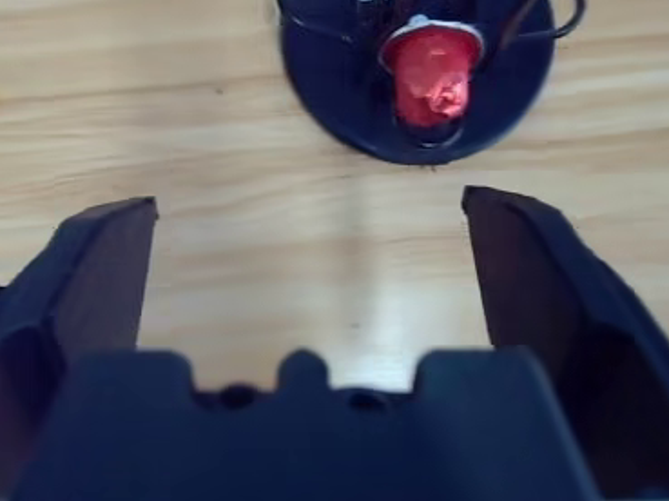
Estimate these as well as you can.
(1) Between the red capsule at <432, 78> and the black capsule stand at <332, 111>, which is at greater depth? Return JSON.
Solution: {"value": "black capsule stand"}
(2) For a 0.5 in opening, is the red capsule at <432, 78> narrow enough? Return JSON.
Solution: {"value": false}
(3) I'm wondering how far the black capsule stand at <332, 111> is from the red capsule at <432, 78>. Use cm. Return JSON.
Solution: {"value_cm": 4.8}
